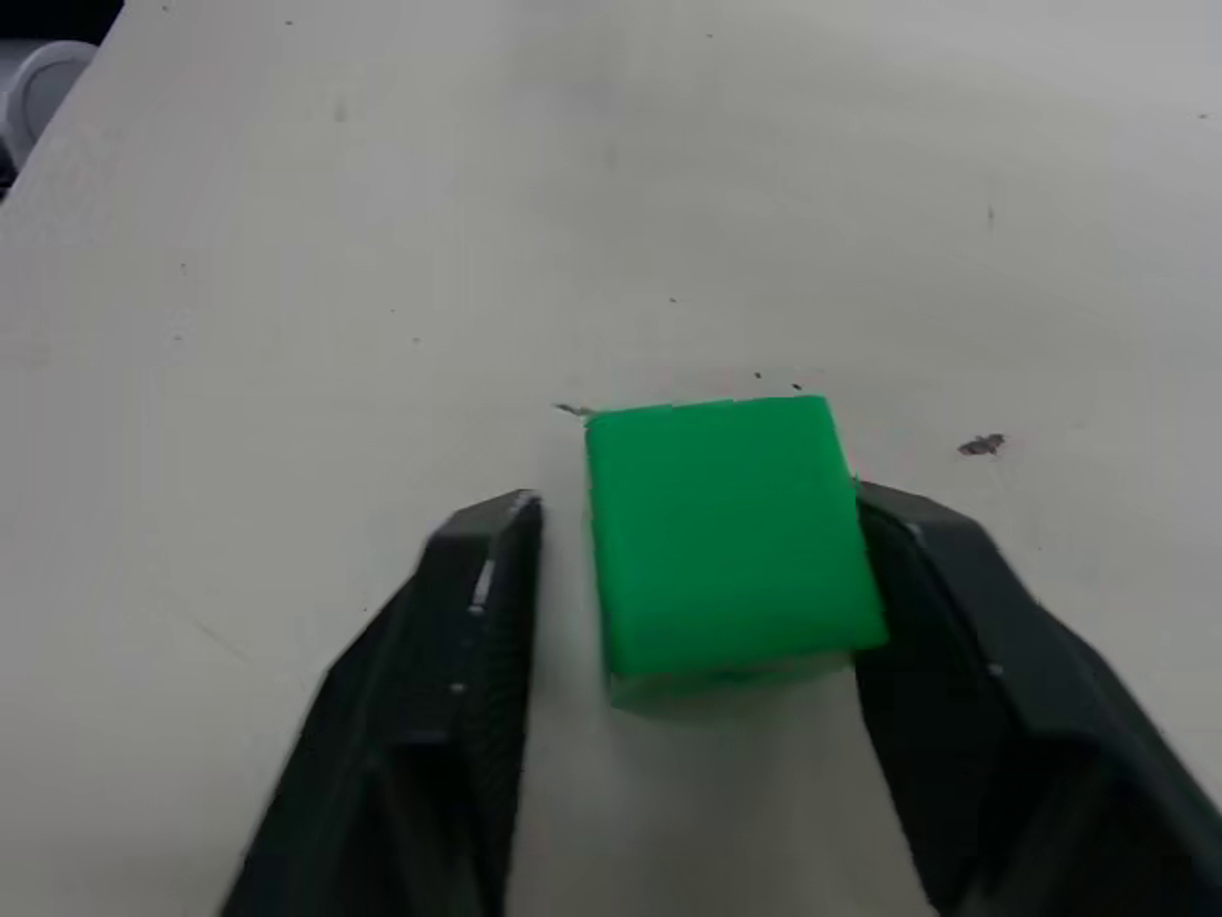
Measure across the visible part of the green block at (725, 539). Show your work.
Physical size ≈ 2.7 cm
Edge pixels: (596, 560), (857, 518)
Size in the image = √((857 − 596)² + (560 − 518)²) = 264 px
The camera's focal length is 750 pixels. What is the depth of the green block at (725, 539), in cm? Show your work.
Depth = focal length × physical size ÷ size in the image = 750 × 2.7 ÷ 264 = 7.7 cm
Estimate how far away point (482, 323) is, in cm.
11.6
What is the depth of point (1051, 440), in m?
0.111
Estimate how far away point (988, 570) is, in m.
0.068
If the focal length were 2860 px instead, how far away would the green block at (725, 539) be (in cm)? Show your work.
Depth = focal length × physical size ÷ size in the image = 2860 × 2.7 ÷ 264 = 29.3 cm
